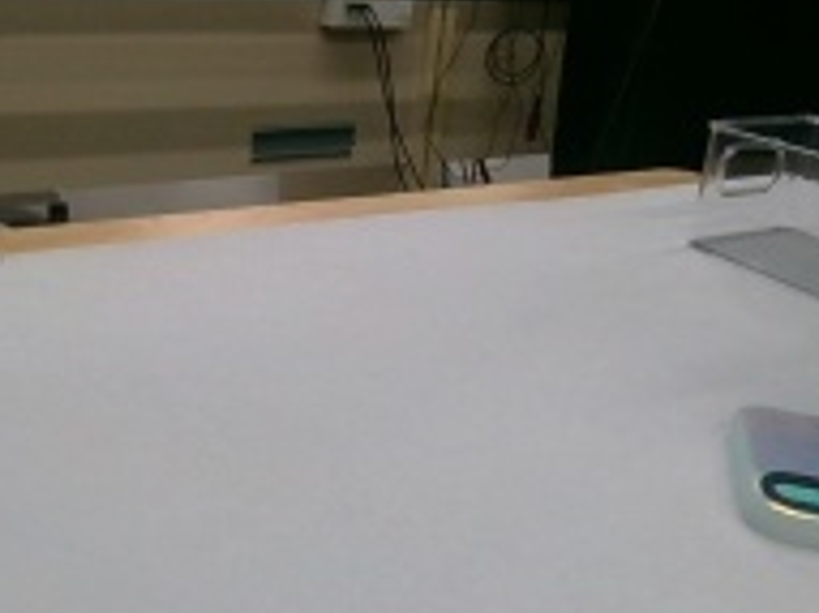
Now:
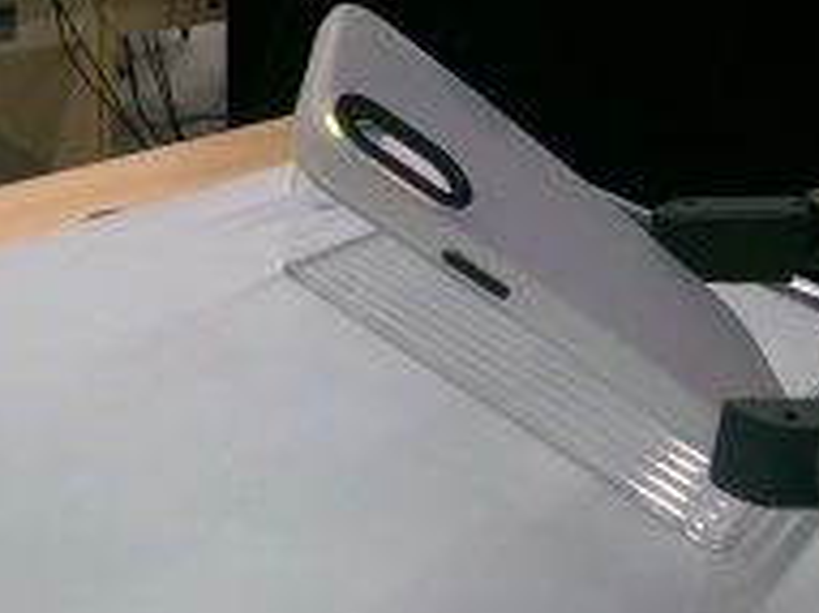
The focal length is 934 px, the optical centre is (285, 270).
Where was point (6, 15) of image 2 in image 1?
[346, 134]
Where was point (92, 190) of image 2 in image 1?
[490, 199]
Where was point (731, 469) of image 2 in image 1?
moved
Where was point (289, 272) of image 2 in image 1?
[695, 245]
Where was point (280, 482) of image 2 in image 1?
[724, 360]
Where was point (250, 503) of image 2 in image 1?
[700, 368]
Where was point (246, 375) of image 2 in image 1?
[672, 299]
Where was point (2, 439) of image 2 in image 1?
[474, 310]
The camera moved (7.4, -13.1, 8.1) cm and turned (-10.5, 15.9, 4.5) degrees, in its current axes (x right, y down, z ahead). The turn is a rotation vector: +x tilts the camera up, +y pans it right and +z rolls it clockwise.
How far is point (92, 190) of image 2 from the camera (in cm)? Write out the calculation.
Same point in image 1: (490, 199)
Lens distortion: small
Without the rotation = (490, 199) rotated by (10.5, -15.9, -4.5) degrees = (216, 19)
Disparity in y = 19 − 190 = -171 px
Pixels from centre = 19 − 270 = -251 px
Depth = (focal length × move down − pixels from centre × move ahead) ÷ disparity = (934 × (-13.1) − (-251) × 8.1) ÷ (-171) = (-12235.4 − (-2033.1)) ÷ (-171) = -10202.3 ÷ (-171) = 59.7 cm
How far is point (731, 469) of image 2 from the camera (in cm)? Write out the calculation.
Same point in image 1: it moved, so can't triangulate
Estimated depth ≈ 18.9 cm
